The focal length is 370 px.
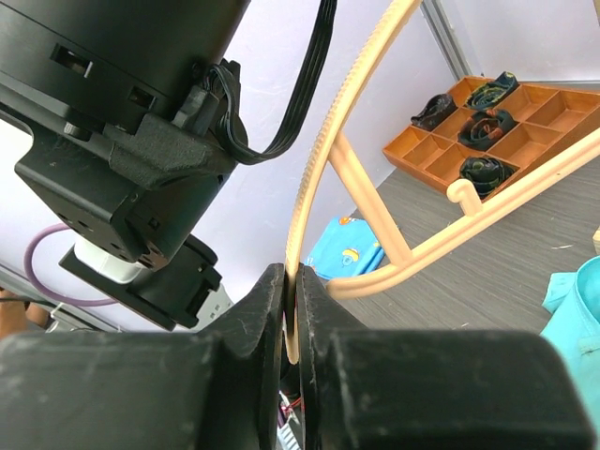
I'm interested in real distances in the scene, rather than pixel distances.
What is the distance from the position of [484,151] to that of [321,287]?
66.5cm

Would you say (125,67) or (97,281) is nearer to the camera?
(125,67)

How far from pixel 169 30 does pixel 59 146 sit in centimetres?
6.7

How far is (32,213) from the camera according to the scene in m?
0.709

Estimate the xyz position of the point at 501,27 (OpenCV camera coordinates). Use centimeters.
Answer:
(42.5, -41.5, 75.0)

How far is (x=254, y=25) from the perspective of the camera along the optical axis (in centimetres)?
71.8

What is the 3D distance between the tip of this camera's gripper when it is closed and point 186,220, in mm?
58

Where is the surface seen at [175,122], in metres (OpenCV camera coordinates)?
(-0.044, -0.039, 0.135)

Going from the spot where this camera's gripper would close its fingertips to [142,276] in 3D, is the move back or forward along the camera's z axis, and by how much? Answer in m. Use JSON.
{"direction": "forward", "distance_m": 0.202}

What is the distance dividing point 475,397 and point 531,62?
94.3 centimetres

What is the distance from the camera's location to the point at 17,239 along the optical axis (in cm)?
71.6

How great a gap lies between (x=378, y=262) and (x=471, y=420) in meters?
0.707

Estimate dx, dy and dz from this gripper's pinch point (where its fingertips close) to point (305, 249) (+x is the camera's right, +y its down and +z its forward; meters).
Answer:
(0.028, 0.034, 0.779)

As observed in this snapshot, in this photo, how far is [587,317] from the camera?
1.316ft

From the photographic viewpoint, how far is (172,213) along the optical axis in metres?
0.163

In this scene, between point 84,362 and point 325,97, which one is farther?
point 325,97

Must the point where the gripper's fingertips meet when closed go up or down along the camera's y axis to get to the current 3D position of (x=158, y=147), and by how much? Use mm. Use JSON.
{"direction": "up", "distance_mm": 47}

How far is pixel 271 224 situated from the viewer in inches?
34.68

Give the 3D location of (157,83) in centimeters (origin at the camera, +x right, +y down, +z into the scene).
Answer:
(-4.7, -5.0, 12.5)

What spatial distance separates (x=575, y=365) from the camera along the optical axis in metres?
0.377

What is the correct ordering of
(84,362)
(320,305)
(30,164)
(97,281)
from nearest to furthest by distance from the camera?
1. (84,362)
2. (320,305)
3. (30,164)
4. (97,281)

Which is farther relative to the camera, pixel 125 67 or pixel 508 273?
pixel 508 273

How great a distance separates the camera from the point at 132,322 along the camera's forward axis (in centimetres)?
82.2

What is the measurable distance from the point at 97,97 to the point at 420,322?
568mm

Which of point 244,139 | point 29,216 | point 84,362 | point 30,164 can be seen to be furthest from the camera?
point 29,216

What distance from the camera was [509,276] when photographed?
0.538m

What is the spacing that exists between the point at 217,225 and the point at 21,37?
0.732m
